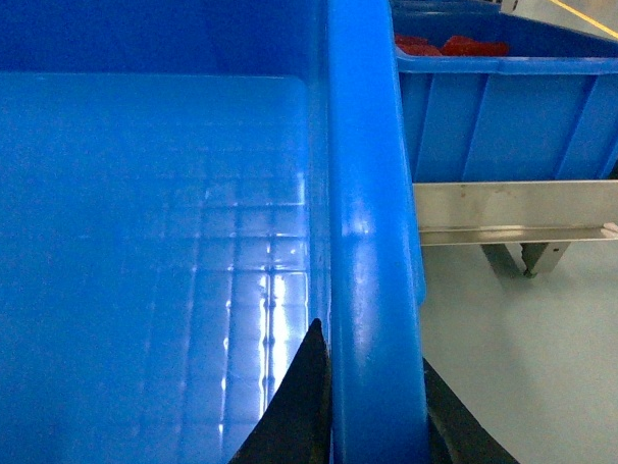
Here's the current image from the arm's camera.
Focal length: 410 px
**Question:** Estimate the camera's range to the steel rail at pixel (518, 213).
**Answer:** 580 mm

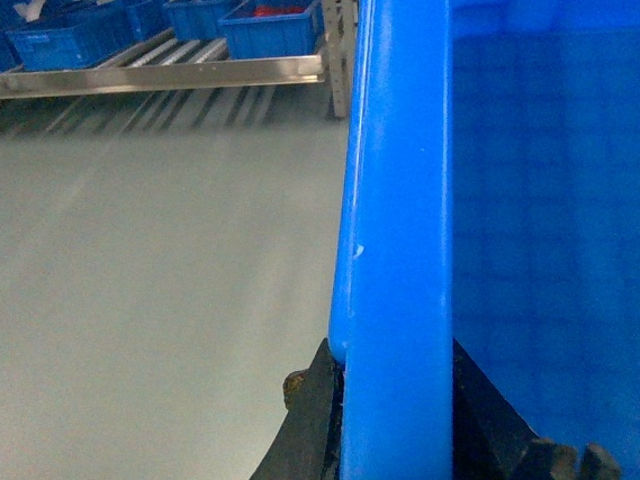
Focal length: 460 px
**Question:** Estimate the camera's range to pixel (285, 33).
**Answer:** 1711 mm

